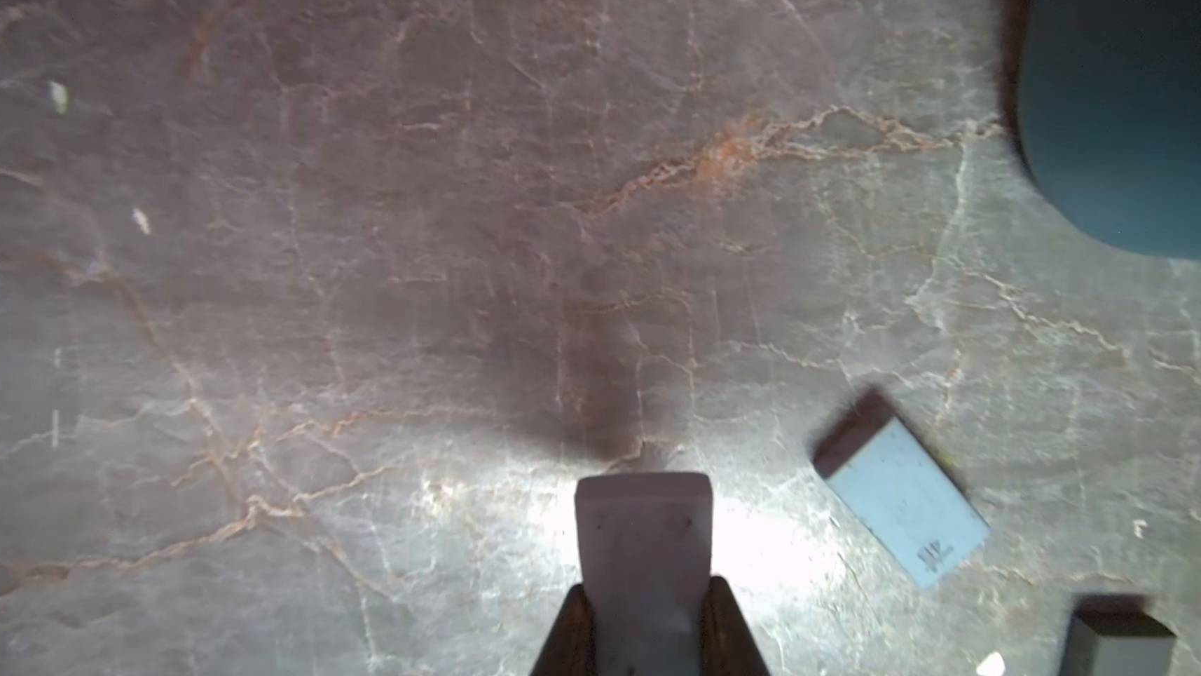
Question: Tap the dark eraser at pixel 1116,656 on its right side, camera view. Does the dark eraser at pixel 1116,656 end up closer or farther, relative to the pale blue rectangular eraser at pixel 897,489?
Answer: closer

Question: Treating the picture as a map oriented with south at the top, which is further south: the pale blue rectangular eraser at pixel 897,489 or the dark eraser at pixel 1116,656?
Answer: the pale blue rectangular eraser

Question: Between the claim that the pale blue rectangular eraser at pixel 897,489 is further left than the dark eraser at pixel 1116,656 and the claim that the dark eraser at pixel 1116,656 is further left than the pale blue rectangular eraser at pixel 897,489, which is mistaken, the first claim or the second claim?
Answer: the second claim

Question: Cropping slivers off the image's lower edge, which object is lost sooner, the pale blue rectangular eraser at pixel 897,489 or the dark eraser at pixel 1116,656?
Answer: the dark eraser

